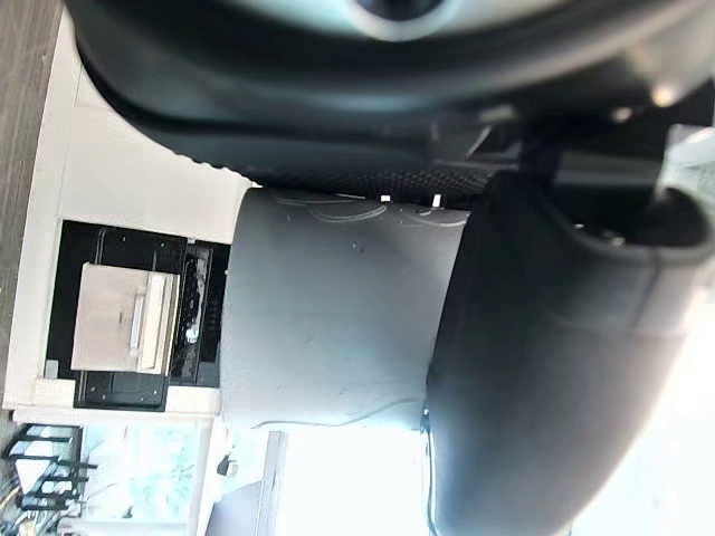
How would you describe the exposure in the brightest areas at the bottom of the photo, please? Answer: Overexposed, washed out to white
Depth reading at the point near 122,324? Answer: Seen from the camera, the point near 122,324 lies at a depth of 92.4 centimetres.
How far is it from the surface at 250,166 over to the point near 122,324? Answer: The actual distance between the surface at 250,166 and the point near 122,324 is close to 110.5 centimetres.
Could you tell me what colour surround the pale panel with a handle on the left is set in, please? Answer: A black surround
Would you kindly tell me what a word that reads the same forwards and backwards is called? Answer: A palindrome
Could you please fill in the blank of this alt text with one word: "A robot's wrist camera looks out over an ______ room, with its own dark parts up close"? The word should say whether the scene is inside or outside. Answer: indoor
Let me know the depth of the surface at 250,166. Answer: The surface at 250,166 lies at roughly 6.5 centimetres from the camera.
